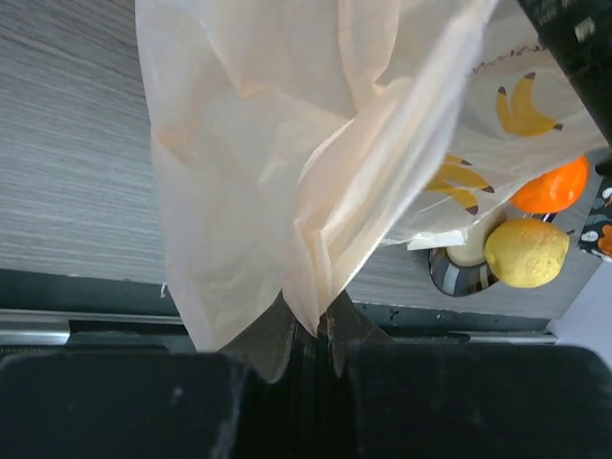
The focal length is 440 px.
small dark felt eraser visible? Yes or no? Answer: no
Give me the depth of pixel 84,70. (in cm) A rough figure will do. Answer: 21
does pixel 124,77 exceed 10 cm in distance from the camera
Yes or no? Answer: yes
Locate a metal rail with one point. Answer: 16,327
